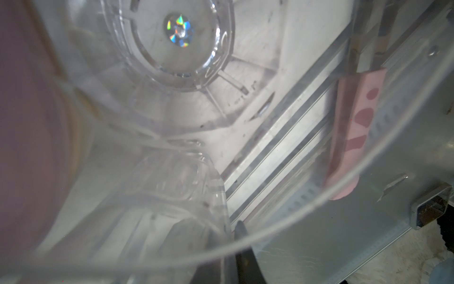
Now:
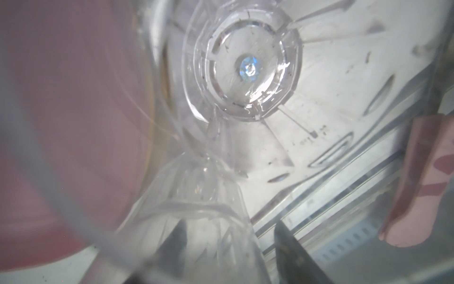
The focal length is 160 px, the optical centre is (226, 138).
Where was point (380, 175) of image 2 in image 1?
[317, 137]
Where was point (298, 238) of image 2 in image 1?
[253, 207]
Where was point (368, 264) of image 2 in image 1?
[315, 219]
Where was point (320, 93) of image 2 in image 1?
[252, 53]
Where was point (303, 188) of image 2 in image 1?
[250, 158]
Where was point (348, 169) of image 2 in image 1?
[289, 134]
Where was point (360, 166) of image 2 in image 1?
[299, 130]
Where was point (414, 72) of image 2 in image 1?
[336, 31]
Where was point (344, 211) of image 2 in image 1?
[291, 175]
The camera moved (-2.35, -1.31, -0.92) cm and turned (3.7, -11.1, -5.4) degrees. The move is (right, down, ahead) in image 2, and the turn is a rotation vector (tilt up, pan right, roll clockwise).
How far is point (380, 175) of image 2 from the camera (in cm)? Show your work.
Same point in image 1: (317, 137)
Lens distortion: small
Without the rotation = (317, 137) rotated by (-3.7, 11.1, 5.4) degrees = (363, 159)
Disparity in x = 363 − 380 = -17 px
Pixels from centre = 363 − 226 = 137 px
Depth = (focal length × move right − pixels from centre × move ahead) / disparity = (160 × (-2.35) − 137 × (-0.92)) / (-17) = (-376 − (-126.04)) / (-17) = -249.96 / (-17) = 14.7 cm
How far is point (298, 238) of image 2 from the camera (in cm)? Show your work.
Same point in image 1: (253, 207)
Lens distortion: small, but non-square pixels can throw off triangulation
Depth ≈ 17.5 cm
